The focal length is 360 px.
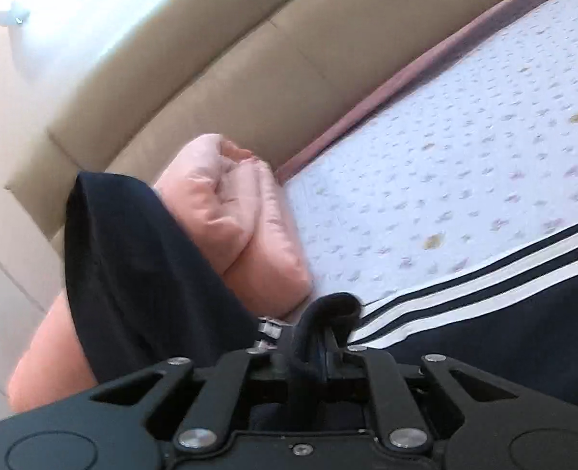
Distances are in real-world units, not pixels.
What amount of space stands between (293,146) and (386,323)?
0.566 metres

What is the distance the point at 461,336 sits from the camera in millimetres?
225

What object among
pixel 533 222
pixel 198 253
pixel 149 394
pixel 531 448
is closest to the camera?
pixel 531 448

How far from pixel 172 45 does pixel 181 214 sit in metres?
0.589

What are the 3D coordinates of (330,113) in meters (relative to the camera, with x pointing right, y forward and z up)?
(0.089, 0.753, 0.268)

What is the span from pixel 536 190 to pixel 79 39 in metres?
1.217

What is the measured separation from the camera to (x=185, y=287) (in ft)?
1.171

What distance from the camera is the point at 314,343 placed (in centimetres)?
10.2

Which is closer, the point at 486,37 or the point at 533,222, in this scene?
the point at 533,222

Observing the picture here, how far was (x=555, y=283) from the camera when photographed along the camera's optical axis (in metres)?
0.192

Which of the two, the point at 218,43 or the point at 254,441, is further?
the point at 218,43

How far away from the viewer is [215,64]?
764 mm

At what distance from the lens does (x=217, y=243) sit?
37.4cm

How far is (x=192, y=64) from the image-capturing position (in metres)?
0.766

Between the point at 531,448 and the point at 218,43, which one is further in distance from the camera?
the point at 218,43

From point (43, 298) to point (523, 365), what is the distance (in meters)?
1.595

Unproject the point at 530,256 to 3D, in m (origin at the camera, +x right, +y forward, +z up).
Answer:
(0.185, 0.227, -0.016)

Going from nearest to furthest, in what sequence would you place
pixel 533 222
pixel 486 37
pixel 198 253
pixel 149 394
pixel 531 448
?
pixel 531 448
pixel 149 394
pixel 533 222
pixel 198 253
pixel 486 37

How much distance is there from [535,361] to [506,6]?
860 millimetres

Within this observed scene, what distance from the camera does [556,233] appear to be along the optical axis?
0.221 metres

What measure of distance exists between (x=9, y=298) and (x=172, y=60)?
1.151 m

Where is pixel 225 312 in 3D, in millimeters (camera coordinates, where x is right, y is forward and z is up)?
(-65, 351, -78)

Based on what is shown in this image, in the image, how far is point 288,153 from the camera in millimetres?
785
